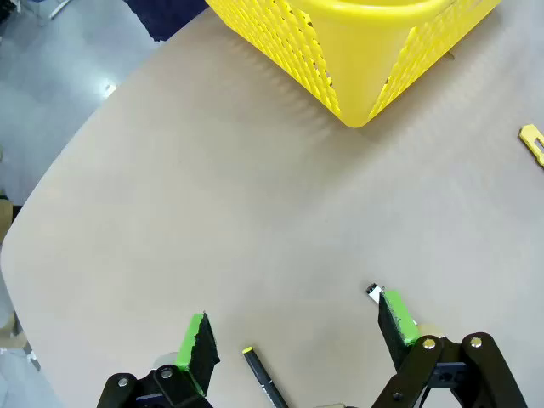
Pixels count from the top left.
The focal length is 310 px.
(1) Estimate how far from the lens pixel x=518, y=277 is. Answer in cm. No need to be exact.
Solution: 20 cm
(2) Pixel x=167, y=300 from pixel x=184, y=303, distance? Answer in cm. No need to be exact.
Solution: 2 cm
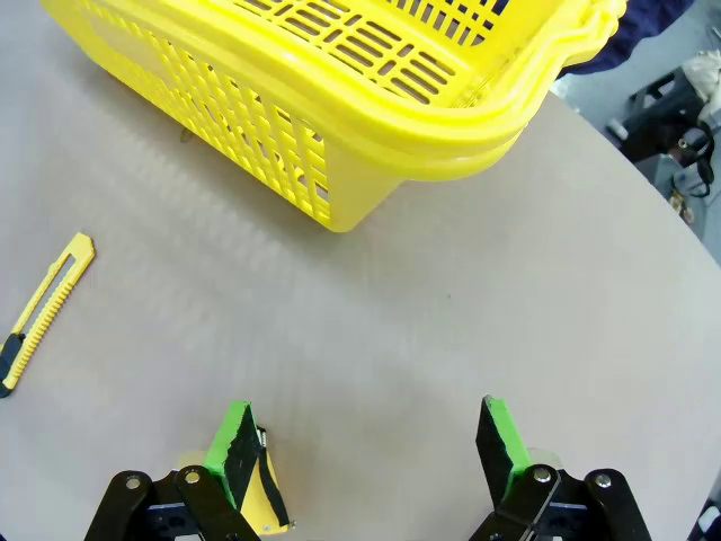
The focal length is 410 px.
(3) Estimate how far from the lens pixel x=287, y=298 is. Answer in cm. No need to be exact.
Solution: 25 cm
(4) Pixel x=170, y=163 from pixel x=290, y=346, distance? Answer in cm. No need to be exact.
Solution: 15 cm
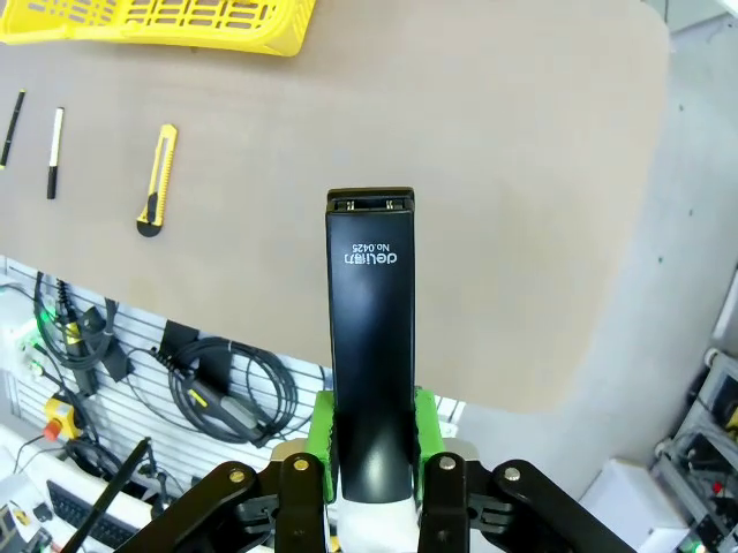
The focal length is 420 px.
(5) Estimate how far from the lens pixel x=356, y=14 is. Answer in cm. No need to be exact.
Solution: 41 cm
(6) Pixel x=356, y=14 from pixel x=316, y=283, distance? Answer in cm. No need to be exact.
Solution: 33 cm
